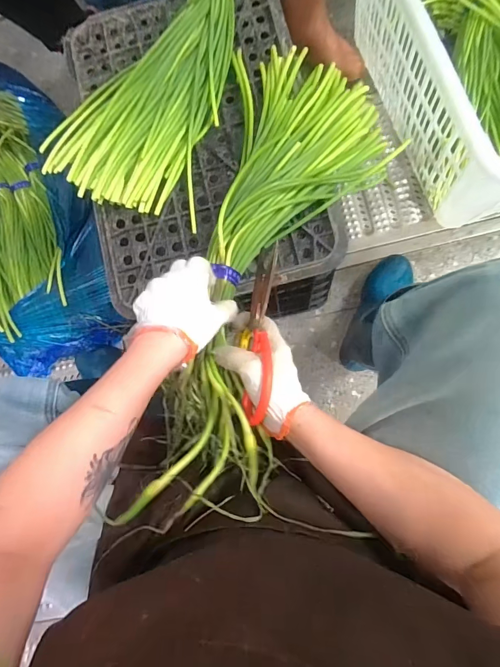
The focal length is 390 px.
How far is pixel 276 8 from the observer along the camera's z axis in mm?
569

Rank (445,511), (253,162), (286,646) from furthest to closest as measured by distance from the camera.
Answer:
1. (253,162)
2. (445,511)
3. (286,646)

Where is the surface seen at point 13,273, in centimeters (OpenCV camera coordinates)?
(-47.9, -12.2, 78.3)

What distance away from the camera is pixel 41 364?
2.628 feet

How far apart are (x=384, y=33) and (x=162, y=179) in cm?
49.0

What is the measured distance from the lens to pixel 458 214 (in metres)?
0.684

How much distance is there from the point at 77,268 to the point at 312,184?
50.0 centimetres

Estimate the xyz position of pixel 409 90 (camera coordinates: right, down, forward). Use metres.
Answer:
(0.272, -0.415, 0.660)

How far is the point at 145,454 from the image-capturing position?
1.527 ft

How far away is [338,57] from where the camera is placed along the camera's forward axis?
761 mm

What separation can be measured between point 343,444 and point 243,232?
281 mm

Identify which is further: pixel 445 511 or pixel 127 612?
pixel 445 511

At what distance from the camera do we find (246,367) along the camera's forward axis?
393mm

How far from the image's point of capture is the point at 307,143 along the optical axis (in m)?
0.505

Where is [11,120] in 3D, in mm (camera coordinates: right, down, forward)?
(-482, -431, 782)

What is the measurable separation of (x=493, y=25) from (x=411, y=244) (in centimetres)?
39.7

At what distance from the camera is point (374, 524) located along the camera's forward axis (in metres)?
0.330

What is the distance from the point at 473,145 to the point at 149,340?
50.0cm

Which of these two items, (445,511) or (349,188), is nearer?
(445,511)

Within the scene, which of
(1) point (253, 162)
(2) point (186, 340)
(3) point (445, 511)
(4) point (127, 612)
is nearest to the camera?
(4) point (127, 612)

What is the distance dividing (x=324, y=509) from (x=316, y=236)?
33.9 centimetres

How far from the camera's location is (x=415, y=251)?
0.769m

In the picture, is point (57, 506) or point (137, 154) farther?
point (137, 154)
